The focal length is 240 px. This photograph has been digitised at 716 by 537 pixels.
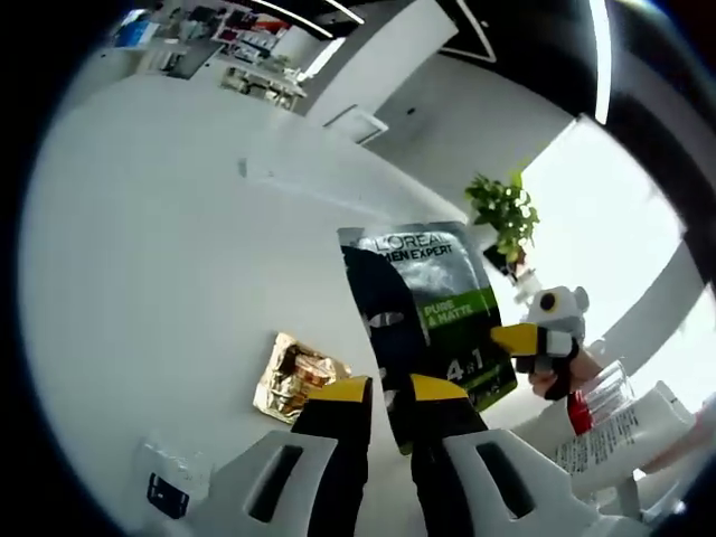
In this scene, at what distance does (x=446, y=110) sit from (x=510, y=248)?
2.26m

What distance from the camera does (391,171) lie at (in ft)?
3.07

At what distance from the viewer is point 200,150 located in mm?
221

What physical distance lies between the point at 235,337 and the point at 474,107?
2.94m

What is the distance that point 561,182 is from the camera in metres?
1.68

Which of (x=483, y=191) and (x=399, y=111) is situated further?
(x=399, y=111)

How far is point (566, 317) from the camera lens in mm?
204

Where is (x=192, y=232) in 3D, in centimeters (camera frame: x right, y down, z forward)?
(-16.2, -3.7, 15.5)

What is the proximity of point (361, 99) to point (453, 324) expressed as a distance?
2680mm

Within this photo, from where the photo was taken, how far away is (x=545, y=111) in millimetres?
1608

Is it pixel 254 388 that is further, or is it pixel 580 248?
pixel 580 248

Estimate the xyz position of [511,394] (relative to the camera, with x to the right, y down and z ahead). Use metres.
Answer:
(0.227, 0.206, 0.326)

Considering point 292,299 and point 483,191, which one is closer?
point 292,299

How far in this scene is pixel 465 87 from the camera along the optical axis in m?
2.02

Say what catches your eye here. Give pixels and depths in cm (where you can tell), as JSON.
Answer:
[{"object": "dark face-mask sachet", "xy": [427, 316], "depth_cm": 15.2}, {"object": "gold packet", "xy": [294, 376], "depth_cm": 14.2}, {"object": "white table", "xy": [157, 256]}]

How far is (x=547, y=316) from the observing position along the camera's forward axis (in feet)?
0.74

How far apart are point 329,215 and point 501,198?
29.75 inches

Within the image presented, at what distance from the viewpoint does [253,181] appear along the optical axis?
258mm
